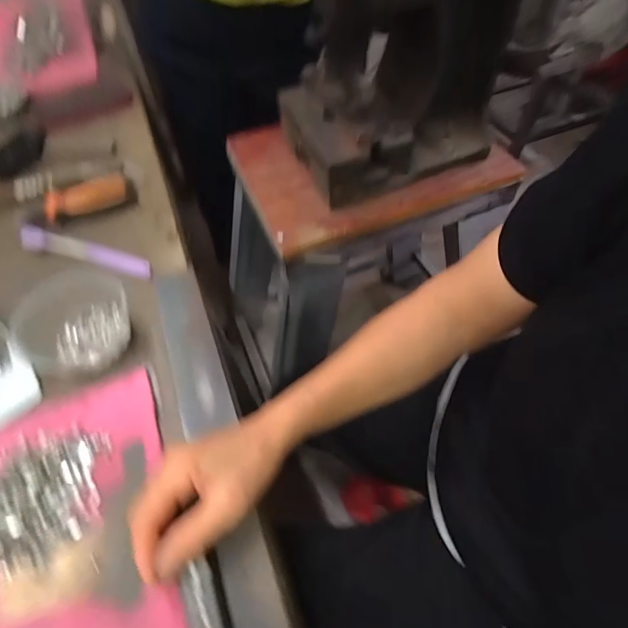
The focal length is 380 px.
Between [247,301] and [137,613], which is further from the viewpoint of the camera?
[247,301]

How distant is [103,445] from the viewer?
1.104ft

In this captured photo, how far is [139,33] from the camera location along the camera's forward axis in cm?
67.6

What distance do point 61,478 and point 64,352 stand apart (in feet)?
0.425

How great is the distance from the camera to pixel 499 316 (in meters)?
0.315

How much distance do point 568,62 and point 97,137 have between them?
69.4cm

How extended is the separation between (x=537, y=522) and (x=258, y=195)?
1.724 feet

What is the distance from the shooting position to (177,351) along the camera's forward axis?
1.282 ft

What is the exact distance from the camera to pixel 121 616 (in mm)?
272

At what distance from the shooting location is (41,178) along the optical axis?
21.60 inches

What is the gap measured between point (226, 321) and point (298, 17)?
80.8 cm

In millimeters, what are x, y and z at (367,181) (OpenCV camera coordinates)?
(77, -189, 543)

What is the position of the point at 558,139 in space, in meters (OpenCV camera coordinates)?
(0.942, -0.673, 1.463)

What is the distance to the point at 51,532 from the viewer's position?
299mm

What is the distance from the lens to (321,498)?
2.987 ft

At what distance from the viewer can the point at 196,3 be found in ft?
2.004

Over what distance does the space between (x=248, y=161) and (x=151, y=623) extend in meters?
0.605

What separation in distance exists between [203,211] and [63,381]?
26.96 inches

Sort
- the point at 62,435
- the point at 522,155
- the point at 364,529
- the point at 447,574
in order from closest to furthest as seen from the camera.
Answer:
the point at 62,435 < the point at 447,574 < the point at 364,529 < the point at 522,155

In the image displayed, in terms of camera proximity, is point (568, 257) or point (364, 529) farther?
point (364, 529)

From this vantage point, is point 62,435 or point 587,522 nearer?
point 587,522

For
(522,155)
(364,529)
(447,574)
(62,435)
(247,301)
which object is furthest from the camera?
(522,155)

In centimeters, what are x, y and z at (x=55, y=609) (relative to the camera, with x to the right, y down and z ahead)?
(-18.6, 21.2, 27.2)
